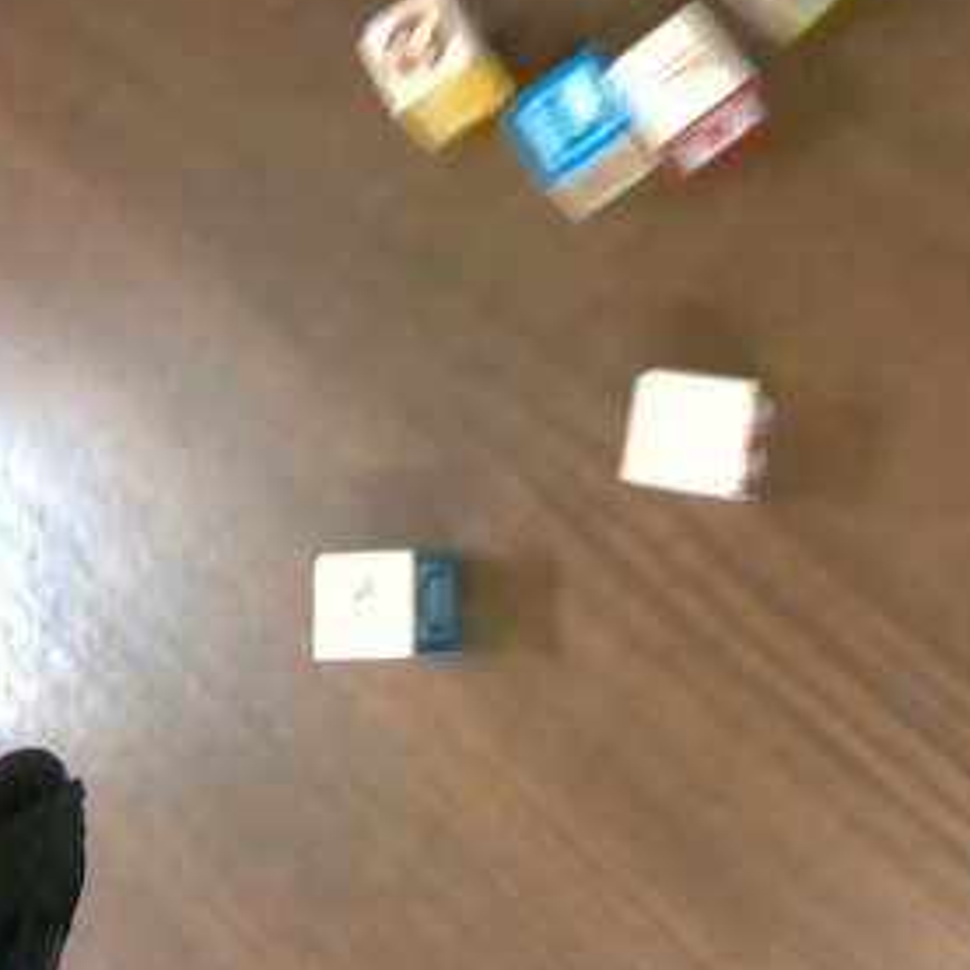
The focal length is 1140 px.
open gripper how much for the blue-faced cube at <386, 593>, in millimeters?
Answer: About 40mm
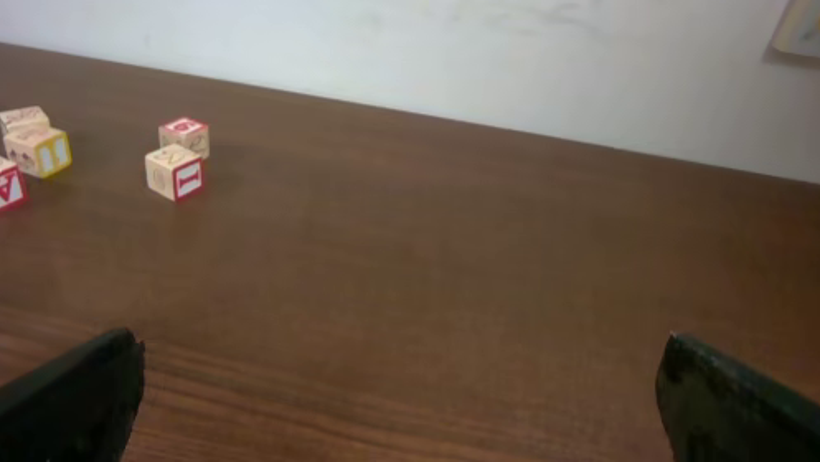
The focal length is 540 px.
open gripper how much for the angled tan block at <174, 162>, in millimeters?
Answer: About 41mm
